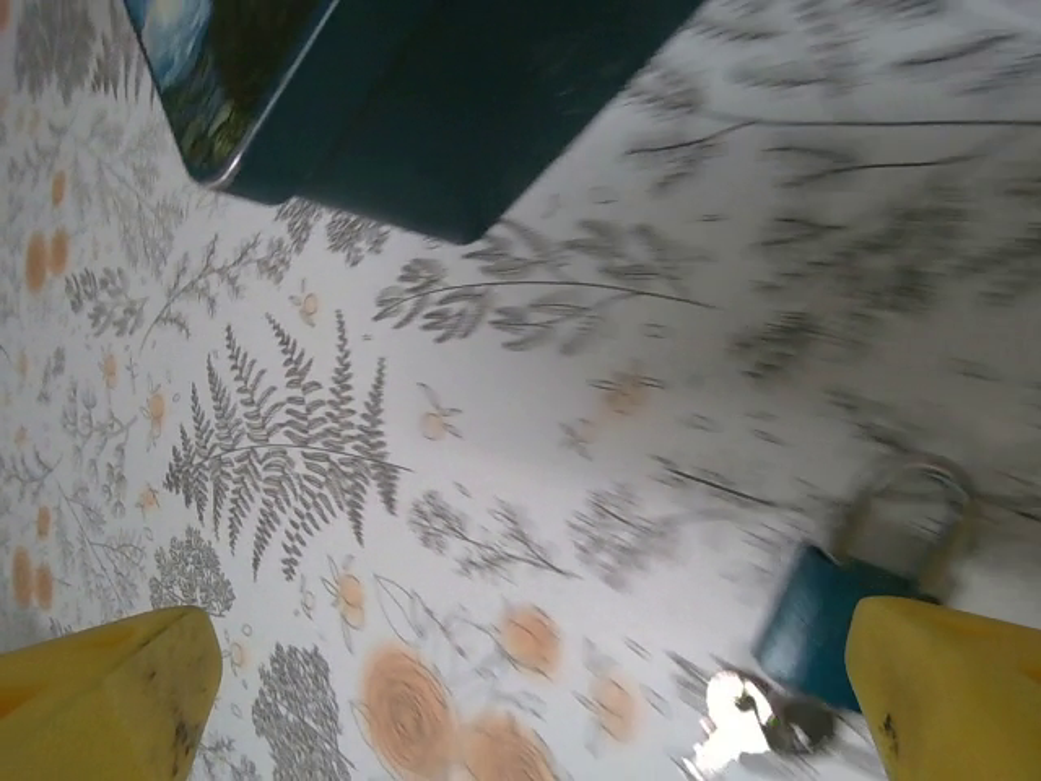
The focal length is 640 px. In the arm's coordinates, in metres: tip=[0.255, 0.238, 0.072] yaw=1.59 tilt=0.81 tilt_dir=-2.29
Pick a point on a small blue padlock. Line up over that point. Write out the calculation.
Small blue padlock: pixel (818, 632)
Spot straight below the gripper: (695, 563)
Offset right in the picture ~ 0.028 m
Offset up in the picture ~ -0.008 m
Picture right, in the arm's axes = (cos(yaw), sin(yaw)) = (cos(1.59), sin(1.59)) = (-0.019, 1.000)
Picture up, in the arm's axes = (-sin(yaw), cos(yaw)) = (-1.000, -0.019)
Move = offset right * picture right + offset up * picture up = 0.028 * (-0.019, 1.000) + (-0.008) * (-1.000, -0.019) = (0.007, 0.028) m
New position = tip + move = (0.255, 0.238) + (0.007, 0.028) = (0.262, 0.266) m
Distance to move = sqrt(0.007**2 + 0.028**2) = 0.029 m
Lined up before moving (within 0.02 m)? 0.029 >= 0.02, so no
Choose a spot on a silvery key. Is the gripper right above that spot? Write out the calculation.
Silvery key: pixel (736, 726)
Spot straight below the gripper: (695, 563)
Offset right in the picture ~ 0.007 m
Offset up in the picture ~ -0.034 m
Picture right, in the arm's axes = (cos(yaw), sin(yaw)) = (cos(1.59), sin(1.59)) = (-0.019, 1.000)
Picture up, in the arm's axes = (-sin(yaw), cos(yaw)) = (-1.000, -0.019)
Move = offset right * picture right + offset up * picture up = 0.007 * (-0.019, 1.000) + (-0.034) * (-1.000, -0.019) = (0.034, 0.008) m
New position = tip + move = (0.255, 0.238) + (0.034, 0.008) = (0.289, 0.246) m
Distance to move = sqrt(0.034**2 + 0.008**2) = 0.035 m
Lined up (within 0.02 m)? 0.035 >= 0.02, so no
